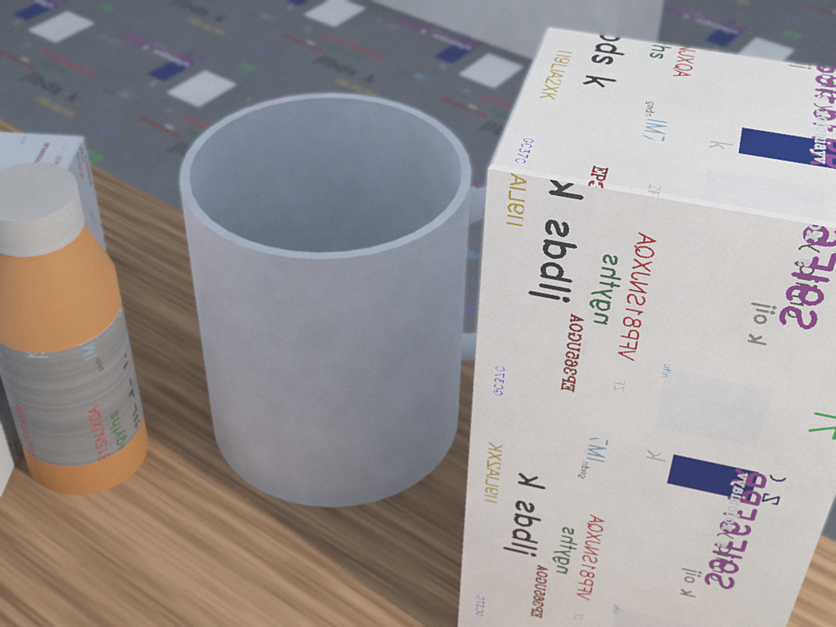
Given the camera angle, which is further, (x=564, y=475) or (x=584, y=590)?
(x=584, y=590)

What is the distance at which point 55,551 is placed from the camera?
0.396 metres

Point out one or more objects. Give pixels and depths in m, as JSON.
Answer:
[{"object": "bottle", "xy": [64, 338], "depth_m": 0.369}]

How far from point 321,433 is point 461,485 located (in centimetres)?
6.1

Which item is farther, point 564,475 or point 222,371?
point 222,371

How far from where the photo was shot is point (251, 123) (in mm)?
402

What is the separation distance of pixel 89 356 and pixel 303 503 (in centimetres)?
8.9

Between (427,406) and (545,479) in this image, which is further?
(427,406)

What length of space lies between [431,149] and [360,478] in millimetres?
113

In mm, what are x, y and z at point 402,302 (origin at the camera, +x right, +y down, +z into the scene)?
(-5, -3, 361)

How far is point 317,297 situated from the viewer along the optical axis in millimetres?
350

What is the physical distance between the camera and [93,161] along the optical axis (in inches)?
68.77

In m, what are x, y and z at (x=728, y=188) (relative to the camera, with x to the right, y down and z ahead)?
(0.064, -0.026, 0.248)

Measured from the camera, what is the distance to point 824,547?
1.322 ft

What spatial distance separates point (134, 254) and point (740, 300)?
321mm

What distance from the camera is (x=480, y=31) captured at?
201.9 cm

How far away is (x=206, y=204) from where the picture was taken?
0.396 metres

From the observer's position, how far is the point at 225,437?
417 mm
